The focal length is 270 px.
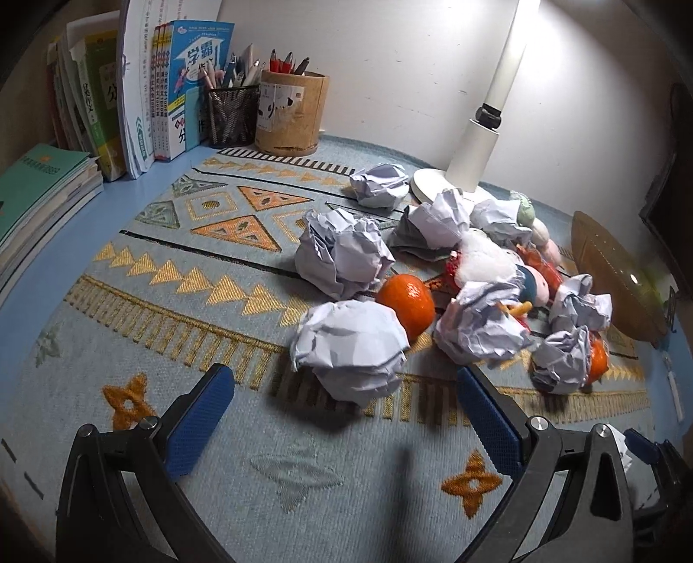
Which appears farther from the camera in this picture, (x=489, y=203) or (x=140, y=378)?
(x=489, y=203)

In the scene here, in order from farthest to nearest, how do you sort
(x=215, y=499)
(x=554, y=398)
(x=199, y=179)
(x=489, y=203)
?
1. (x=199, y=179)
2. (x=489, y=203)
3. (x=554, y=398)
4. (x=215, y=499)

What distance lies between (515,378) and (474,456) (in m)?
0.07

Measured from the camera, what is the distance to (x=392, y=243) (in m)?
0.22

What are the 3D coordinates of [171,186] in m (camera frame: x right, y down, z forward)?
(-0.196, -0.117, 0.242)

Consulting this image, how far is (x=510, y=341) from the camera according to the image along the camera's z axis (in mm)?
108

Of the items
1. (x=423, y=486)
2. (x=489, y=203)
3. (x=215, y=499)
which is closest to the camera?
(x=215, y=499)

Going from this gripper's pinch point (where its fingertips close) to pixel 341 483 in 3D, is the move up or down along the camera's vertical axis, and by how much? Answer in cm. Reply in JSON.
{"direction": "down", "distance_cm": 6.1}

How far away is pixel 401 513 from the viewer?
97 millimetres

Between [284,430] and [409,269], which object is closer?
[284,430]

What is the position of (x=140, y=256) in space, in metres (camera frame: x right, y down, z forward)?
(-0.166, -0.027, 0.170)

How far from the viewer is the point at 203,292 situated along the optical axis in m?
0.16

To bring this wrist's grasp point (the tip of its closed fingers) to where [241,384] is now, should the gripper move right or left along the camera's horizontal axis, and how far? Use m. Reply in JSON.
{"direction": "left", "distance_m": 0.055}

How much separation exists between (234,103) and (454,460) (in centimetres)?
45.6

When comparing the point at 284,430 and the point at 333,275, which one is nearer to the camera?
the point at 284,430

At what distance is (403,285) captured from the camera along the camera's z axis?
0.15 m

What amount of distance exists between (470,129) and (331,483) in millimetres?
389

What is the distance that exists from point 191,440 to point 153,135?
1.248ft

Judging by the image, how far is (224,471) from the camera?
0.10 meters

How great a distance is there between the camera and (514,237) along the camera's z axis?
0.731 feet

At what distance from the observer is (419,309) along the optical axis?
0.15 meters

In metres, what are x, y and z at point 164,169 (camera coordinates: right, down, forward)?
(-0.238, -0.160, 0.269)

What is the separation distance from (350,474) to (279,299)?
11.5 cm

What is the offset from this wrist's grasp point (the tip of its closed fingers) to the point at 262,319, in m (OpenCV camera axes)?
(-0.050, -0.016, 0.029)

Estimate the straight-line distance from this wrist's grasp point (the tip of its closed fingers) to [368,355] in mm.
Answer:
26

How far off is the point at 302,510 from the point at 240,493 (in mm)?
30

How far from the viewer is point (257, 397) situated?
0.13 m
